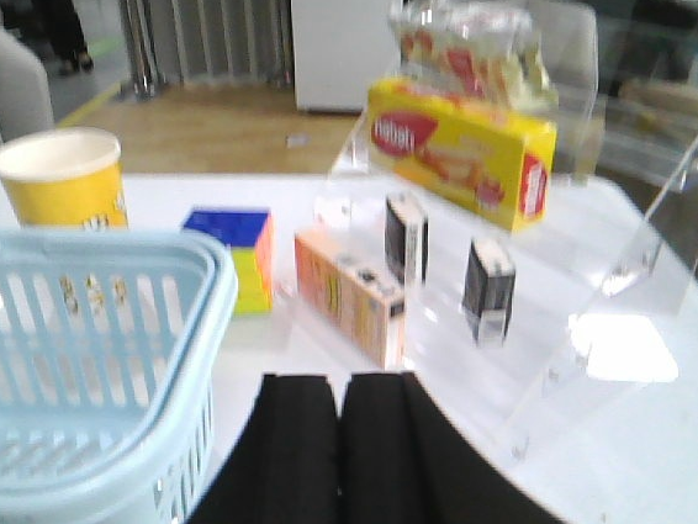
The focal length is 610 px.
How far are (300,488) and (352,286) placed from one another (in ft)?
1.561

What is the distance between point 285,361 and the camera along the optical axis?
583 millimetres

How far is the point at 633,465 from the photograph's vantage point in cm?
48.9

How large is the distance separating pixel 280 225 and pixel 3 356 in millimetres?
397

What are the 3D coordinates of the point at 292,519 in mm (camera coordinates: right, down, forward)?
(-7, 31, 75)

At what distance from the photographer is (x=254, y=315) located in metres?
0.645

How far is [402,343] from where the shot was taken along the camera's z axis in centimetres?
56.1

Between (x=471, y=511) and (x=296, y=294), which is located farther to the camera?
(x=296, y=294)

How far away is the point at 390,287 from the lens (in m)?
0.538

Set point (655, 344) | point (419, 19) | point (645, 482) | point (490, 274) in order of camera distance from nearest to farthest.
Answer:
1. point (490, 274)
2. point (645, 482)
3. point (419, 19)
4. point (655, 344)

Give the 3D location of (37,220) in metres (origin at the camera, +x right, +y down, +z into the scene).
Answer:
(-0.293, -0.039, 0.565)

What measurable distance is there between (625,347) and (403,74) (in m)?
0.343

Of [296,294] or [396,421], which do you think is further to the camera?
[296,294]

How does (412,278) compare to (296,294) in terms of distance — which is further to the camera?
(296,294)

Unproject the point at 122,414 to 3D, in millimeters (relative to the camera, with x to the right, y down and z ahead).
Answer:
(-186, 126, 498)

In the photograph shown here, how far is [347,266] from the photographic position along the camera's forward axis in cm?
56.8

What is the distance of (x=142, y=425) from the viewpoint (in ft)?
0.909

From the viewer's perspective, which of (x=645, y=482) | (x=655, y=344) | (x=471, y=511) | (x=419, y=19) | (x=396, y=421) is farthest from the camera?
(x=655, y=344)

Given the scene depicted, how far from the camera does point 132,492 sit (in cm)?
26.2

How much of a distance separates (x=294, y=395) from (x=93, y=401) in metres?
0.450

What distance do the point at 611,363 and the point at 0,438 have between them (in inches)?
21.41

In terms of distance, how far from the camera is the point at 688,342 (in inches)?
24.23

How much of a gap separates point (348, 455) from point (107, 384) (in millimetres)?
445
